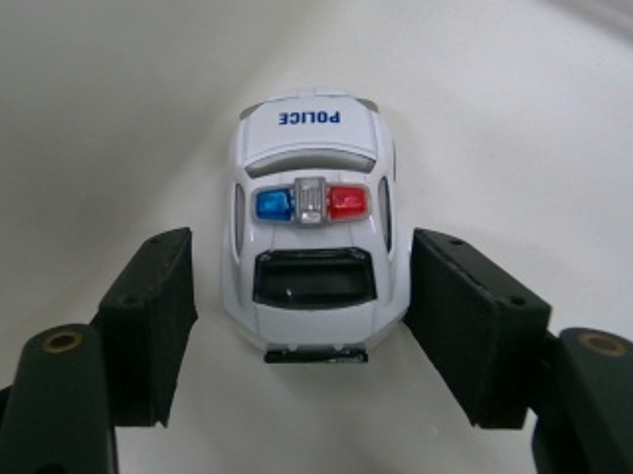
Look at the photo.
gripper aperture needed for the small white toy police car seen at 315,273, in millimetres? Roughly is fine. Number only.
Answer: 33
real length of the small white toy police car seen at 315,273, in millimetres? Roughly is fine. Number only.
Answer: 57
